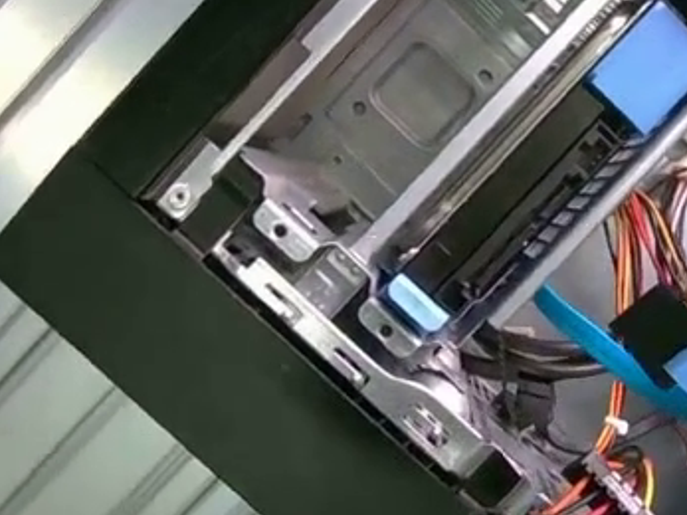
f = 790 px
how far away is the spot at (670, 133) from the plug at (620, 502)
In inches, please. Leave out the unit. 3.7
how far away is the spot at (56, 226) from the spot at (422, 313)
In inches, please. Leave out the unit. 3.4
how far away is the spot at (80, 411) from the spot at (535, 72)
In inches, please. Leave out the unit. 10.9
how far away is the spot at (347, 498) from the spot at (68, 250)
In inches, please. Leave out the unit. 3.4
